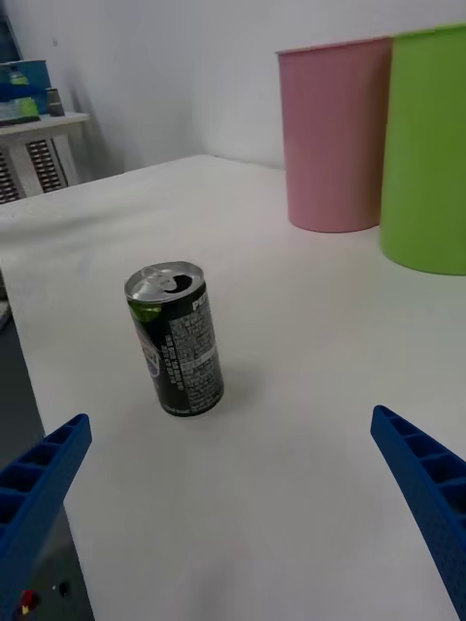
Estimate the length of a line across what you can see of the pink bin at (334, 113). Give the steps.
Real span ≈ 22.0 cm
Edge pixels: (334, 46), (345, 231)
Span in the image = √((345 - 334)² + (231 - 46)²) = 185 px
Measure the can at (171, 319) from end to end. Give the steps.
Real span ≈ 11.2 cm
Edge pixels: (160, 263), (190, 415)
Span in the image = √((190 - 160)² + (415 - 263)²) = 155 px
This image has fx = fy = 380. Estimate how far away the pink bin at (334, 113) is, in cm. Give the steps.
Distance = focal length · real span / span in the image = 380 · 22.0 / 185 = 45.2 cm
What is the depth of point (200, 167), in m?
1.015
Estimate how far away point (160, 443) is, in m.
0.265
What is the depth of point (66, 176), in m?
3.103
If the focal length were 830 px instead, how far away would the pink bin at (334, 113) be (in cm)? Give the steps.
Distance = focal length · real span / span in the image = 830 · 22.0 / 185 = 98.7 cm
